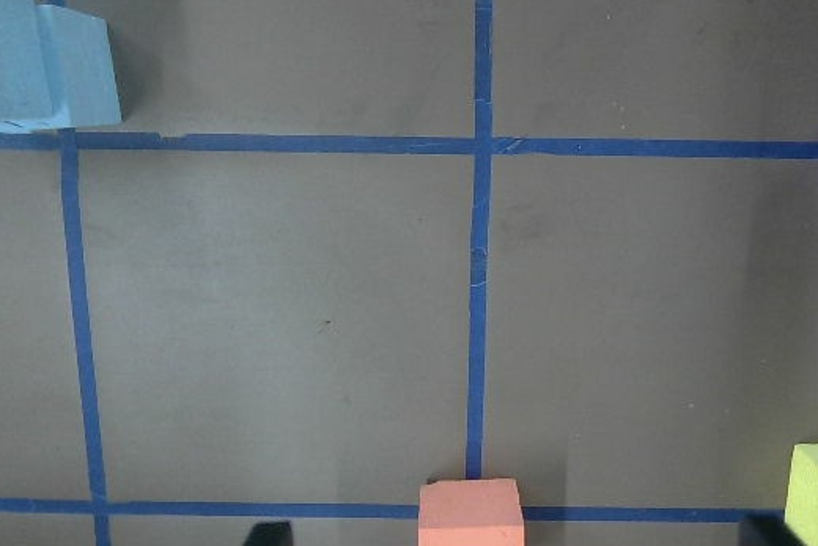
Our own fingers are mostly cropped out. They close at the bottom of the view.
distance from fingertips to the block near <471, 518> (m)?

From the fingertips, the distance to the block near <471, 518> comes to 0.272 m.

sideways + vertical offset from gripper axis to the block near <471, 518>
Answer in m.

The sideways and vertical offset from the gripper's axis to the block near <471, 518> is 0.007 m left and 0.110 m down.

